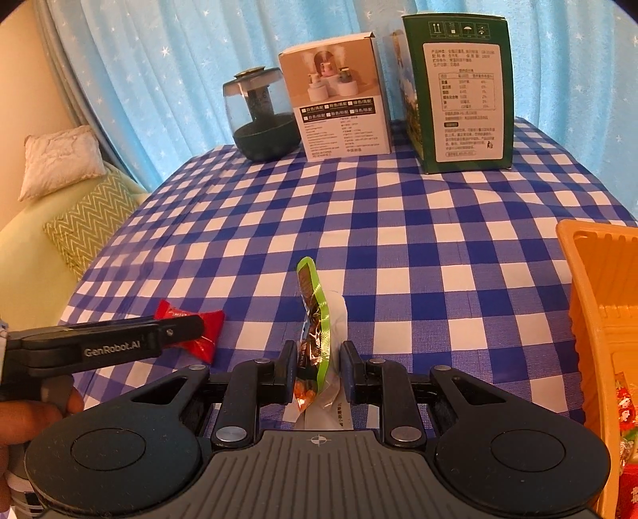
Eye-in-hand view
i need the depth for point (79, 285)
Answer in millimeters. I'd say 383 millimetres.
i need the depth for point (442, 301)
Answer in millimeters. I'd say 222 millimetres.
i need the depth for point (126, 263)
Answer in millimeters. I'd say 383 millimetres.
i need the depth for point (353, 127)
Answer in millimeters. I'd say 402 millimetres.
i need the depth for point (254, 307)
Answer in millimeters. I'd say 266 millimetres.
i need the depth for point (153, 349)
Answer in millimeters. I'd say 157 millimetres.
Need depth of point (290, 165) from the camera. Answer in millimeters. I'd say 463 millimetres.
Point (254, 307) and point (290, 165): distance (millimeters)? Roughly 287 millimetres.
